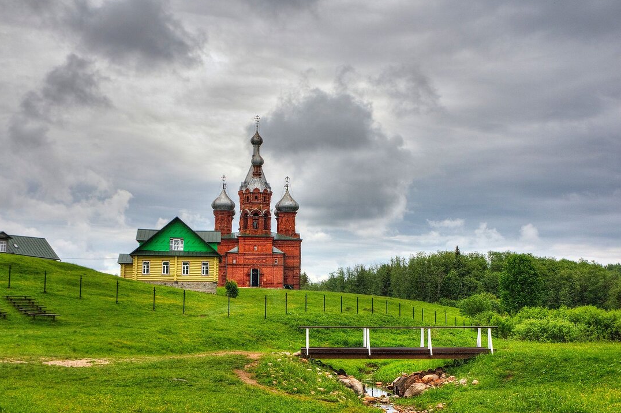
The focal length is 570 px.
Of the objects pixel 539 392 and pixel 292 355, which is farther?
pixel 292 355

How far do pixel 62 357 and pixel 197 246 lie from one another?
39.4 m

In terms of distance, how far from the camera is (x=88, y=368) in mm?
22314

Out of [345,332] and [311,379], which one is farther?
[345,332]

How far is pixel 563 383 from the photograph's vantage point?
21.9 meters

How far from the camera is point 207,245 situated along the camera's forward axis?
6448 centimetres

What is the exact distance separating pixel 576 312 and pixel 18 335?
38.9 m

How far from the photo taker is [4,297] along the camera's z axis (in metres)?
39.3

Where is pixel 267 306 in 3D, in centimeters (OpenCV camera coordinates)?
(-415, 962, 5541)

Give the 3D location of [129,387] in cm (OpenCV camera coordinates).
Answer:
(-587, 589, 1866)

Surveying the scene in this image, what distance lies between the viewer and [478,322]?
49.5 m

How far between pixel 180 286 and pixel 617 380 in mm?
49965

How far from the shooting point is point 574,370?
74.9 ft

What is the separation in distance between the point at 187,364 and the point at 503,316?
4098 cm

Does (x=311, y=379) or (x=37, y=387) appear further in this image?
(x=311, y=379)

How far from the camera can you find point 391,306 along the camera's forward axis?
76594 mm

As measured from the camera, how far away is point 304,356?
1082 inches

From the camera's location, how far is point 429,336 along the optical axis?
27.7 m

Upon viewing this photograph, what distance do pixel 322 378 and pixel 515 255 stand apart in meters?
60.1

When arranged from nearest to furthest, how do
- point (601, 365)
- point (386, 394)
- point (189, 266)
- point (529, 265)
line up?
1. point (601, 365)
2. point (386, 394)
3. point (189, 266)
4. point (529, 265)

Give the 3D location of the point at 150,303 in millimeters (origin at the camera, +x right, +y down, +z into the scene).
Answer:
(-12659, 7731, 45663)

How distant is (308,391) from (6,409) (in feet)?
35.1

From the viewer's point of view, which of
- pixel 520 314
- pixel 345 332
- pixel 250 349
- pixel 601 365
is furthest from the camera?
pixel 520 314
